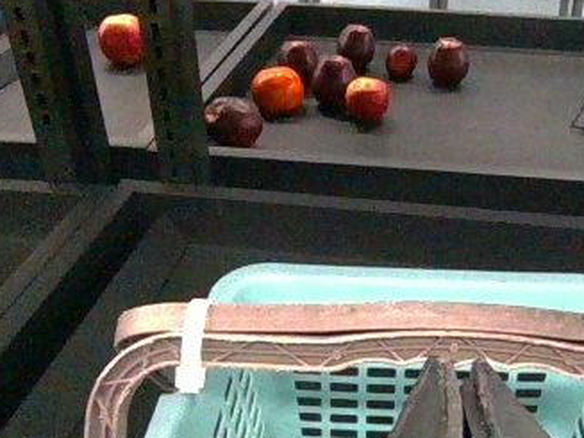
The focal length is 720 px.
Measured point to point, the handle at (445,324) and pixel (18,9) are 0.696 m apart.
Looking at pixel (254,277) and the handle at (445,324), the one further back is pixel (254,277).
The distance from the camera to pixel (486,426) is 0.079 m.
The depth of pixel (81,33) is 0.877 m.
The scene depth at pixel (258,358) is 0.277 m.
The distance from the camera to pixel (343,70) is 1.206 m.
